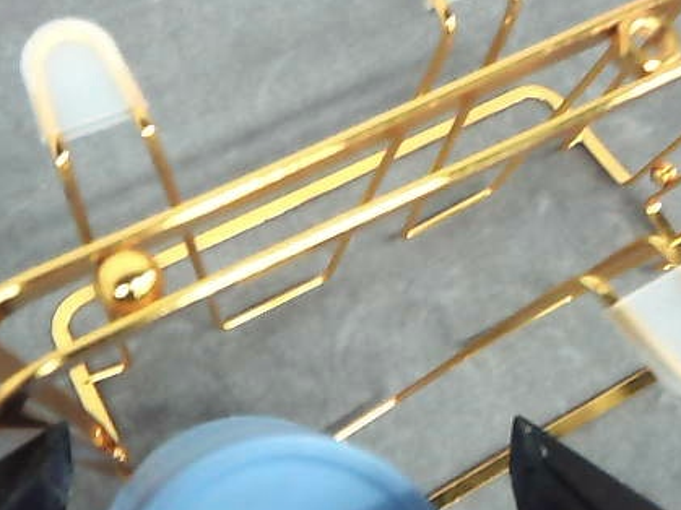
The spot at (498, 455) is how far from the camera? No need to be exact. 27 cm
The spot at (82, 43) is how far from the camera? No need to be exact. 14 cm
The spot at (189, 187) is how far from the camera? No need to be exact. 29 cm
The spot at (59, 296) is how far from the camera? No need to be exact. 27 cm
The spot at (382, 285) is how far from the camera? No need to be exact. 29 cm
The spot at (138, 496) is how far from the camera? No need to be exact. 11 cm
